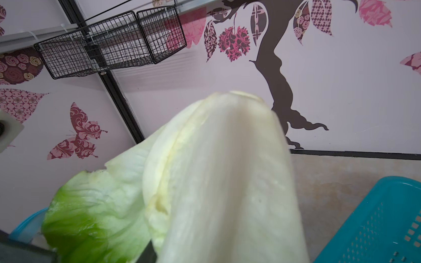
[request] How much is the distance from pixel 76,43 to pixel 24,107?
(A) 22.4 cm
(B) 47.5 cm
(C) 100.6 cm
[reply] A
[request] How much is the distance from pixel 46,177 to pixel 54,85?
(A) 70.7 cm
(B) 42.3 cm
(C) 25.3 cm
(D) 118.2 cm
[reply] C
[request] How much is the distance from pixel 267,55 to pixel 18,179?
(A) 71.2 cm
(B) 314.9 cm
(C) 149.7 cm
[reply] A
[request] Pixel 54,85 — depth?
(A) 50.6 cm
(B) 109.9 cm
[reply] A
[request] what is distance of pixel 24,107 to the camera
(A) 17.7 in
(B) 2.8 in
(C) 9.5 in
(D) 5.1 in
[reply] A
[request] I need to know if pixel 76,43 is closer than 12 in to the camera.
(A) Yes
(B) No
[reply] B
